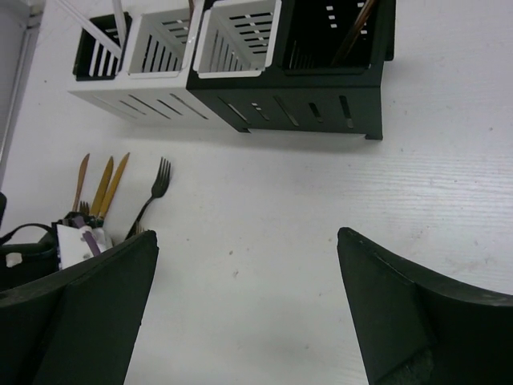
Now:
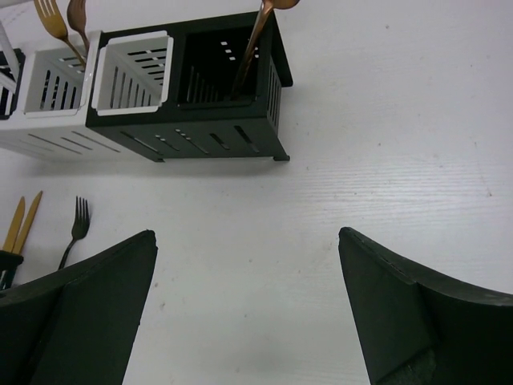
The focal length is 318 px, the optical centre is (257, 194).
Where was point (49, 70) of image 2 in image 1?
[151, 35]
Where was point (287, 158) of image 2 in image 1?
[380, 137]
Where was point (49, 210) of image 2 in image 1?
[134, 171]
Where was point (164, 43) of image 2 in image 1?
[268, 6]
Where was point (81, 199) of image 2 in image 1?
[165, 161]
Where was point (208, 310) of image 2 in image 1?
[281, 283]
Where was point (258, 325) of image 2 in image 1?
[332, 305]
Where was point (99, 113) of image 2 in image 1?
[200, 76]
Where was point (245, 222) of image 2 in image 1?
[328, 200]
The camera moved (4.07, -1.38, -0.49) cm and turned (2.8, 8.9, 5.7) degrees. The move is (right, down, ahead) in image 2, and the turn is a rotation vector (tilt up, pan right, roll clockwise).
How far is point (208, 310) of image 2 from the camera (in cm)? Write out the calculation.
Match in image 1: (281, 283)
Lens distortion: small
With the camera's turn undone = (281, 283) rotated by (-2.8, -8.9, -5.7) degrees = (241, 299)
Disparity in x = 241 − 208 = 33 px
Pixels from centre = 241 − 257 = -16 px
Depth = (focal length × move right − pixels from centre × move ahead) / disparity = (318 × 4.07 − (-16) × (-0.49)) / 33 = (1294.26 − 7.84) / 33 = 1286.42 / 33 = 39.0 cm
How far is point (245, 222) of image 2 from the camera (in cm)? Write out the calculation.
Match in image 1: (328, 200)
Lens distortion: small
With the camera's turn undone = (328, 200) rotated by (-2.8, -8.9, -5.7) degrees = (279, 211)
Disparity in x = 279 − 245 = 34 px
Pixels from centre = 279 − 257 = 22 px
Depth = (focal length × move right − pixels from centre × move ahead) / disparity = (318 × 4.07 − 22 × (-0.49)) / 34 = (1294.26 − (-10.78)) / 34 = 1305.04 / 34 = 38.4 cm
